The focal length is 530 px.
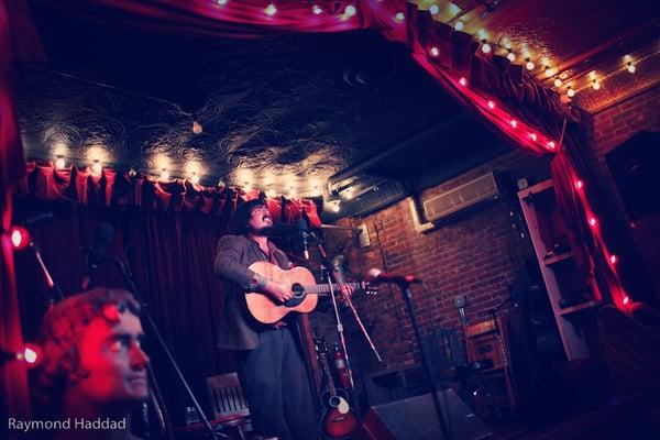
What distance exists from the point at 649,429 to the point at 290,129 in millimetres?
4359

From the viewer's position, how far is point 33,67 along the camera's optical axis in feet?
13.3

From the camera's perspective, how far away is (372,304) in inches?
320

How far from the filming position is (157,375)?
5625 millimetres

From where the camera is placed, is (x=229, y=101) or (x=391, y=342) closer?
(x=229, y=101)

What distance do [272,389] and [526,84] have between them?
3968 millimetres

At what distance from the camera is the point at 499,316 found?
6.55m

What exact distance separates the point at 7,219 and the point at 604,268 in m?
5.27

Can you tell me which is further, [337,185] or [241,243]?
[337,185]

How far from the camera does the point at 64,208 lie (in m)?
5.60

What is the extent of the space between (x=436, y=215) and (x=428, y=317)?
1.46 meters

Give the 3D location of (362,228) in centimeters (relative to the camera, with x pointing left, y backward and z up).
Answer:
(-52, -845, -13)

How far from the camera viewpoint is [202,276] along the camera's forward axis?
265 inches

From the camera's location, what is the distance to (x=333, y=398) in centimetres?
566

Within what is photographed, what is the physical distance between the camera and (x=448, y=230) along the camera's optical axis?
746cm

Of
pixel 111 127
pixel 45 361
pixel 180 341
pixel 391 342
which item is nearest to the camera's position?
pixel 45 361

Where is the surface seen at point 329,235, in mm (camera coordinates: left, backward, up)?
(9, -8609, -261)

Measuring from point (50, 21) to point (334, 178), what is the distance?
4617 mm

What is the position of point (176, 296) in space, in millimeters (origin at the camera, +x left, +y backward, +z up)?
(1842, -6312, -918)

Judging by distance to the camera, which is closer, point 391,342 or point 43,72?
point 43,72

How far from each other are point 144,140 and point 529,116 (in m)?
4.09

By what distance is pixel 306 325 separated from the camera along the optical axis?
6895 mm

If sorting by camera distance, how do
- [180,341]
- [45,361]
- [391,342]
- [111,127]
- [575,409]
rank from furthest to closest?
[391,342]
[180,341]
[111,127]
[575,409]
[45,361]
